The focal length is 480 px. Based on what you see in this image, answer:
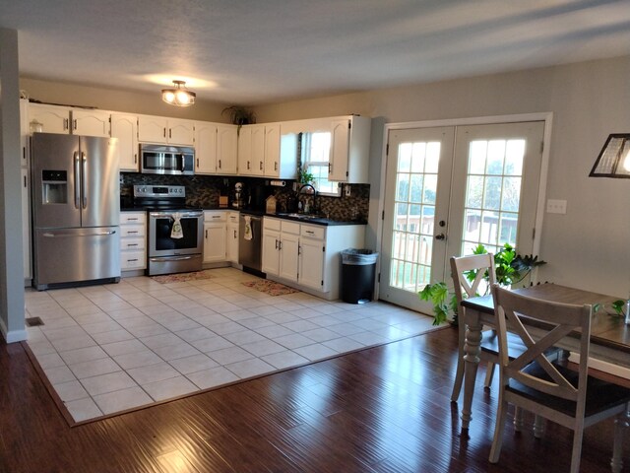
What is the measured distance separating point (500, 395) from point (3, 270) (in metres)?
3.78

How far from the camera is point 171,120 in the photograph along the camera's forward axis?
6496 millimetres

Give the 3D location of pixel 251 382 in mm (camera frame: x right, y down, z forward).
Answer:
(-434, 999, 3305)

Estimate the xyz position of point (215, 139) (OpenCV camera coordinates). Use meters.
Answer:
(-1.44, -1.40, 6.97)

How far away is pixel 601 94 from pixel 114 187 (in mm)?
5008

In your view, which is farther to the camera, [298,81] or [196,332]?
[298,81]

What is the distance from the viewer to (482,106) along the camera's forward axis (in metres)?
4.44

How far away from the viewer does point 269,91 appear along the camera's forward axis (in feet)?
19.3

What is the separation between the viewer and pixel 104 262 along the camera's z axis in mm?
5762

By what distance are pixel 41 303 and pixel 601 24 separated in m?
5.33

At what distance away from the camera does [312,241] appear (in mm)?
5562

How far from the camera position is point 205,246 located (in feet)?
22.4

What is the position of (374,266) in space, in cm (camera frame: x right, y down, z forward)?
(68, 34, 548)

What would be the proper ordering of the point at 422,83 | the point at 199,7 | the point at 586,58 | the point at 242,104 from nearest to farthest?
the point at 199,7 < the point at 586,58 < the point at 422,83 < the point at 242,104

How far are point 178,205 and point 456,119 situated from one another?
4.06 metres

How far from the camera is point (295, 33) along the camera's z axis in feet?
11.2

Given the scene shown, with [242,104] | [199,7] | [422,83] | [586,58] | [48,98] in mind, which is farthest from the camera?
[242,104]

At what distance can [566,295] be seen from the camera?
3000 millimetres

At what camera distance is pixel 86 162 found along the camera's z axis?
214 inches

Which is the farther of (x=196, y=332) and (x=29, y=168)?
(x=29, y=168)

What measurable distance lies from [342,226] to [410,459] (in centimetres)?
322

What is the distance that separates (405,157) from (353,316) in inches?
70.0

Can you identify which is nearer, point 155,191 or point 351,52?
point 351,52
